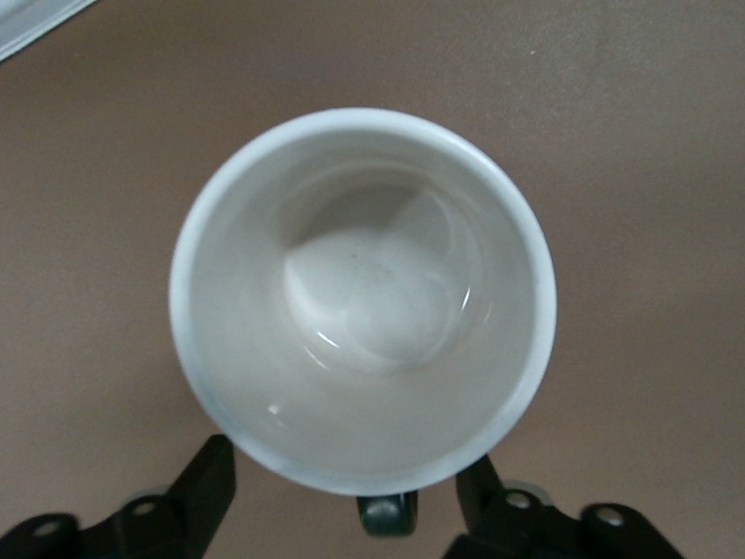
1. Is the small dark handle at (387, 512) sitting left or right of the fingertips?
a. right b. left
a
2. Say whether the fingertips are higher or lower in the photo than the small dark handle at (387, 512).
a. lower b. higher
b
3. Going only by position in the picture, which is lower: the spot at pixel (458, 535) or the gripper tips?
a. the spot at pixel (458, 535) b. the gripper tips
a
